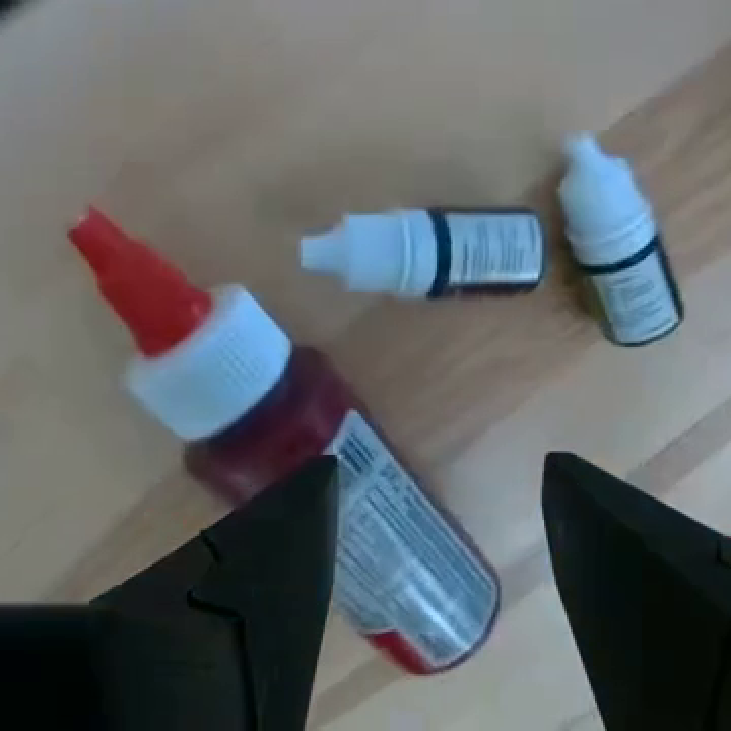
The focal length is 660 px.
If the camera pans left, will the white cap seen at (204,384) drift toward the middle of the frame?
yes

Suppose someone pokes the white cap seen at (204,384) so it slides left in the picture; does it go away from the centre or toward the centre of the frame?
away from the centre

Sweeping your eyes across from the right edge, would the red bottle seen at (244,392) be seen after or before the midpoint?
after

